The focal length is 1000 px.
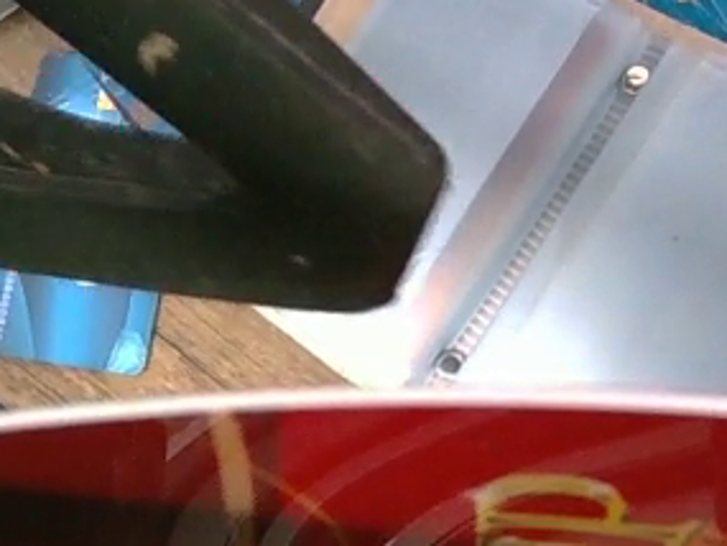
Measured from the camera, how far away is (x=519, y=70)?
0.714 feet

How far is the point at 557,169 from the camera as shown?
21.0 centimetres

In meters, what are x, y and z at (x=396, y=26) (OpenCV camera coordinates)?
(0.008, -0.057, 0.234)

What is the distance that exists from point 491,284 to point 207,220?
13.8 centimetres

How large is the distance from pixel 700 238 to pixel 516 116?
48 millimetres

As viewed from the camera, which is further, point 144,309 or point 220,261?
point 144,309

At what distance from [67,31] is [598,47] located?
16.2 cm

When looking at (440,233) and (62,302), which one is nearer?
(440,233)

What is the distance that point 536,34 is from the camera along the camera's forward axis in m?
0.22

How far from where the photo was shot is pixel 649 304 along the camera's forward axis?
7.78 inches

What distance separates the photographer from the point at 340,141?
2.78 inches

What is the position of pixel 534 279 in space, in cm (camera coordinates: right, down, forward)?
(3.6, 0.1, 20.8)

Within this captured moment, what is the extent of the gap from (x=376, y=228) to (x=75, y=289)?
205mm

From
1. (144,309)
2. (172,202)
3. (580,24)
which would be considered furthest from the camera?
(144,309)

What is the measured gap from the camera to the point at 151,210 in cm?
8.1

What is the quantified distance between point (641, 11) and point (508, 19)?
2.9cm

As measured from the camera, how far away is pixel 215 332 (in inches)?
9.71

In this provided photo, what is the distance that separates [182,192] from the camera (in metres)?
0.08

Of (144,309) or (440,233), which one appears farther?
(144,309)

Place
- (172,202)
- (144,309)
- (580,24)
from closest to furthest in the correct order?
(172,202), (580,24), (144,309)

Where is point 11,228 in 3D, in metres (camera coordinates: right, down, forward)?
(-0.030, -0.004, 0.089)

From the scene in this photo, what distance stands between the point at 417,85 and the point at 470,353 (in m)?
0.06

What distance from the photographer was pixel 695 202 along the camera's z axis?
197mm
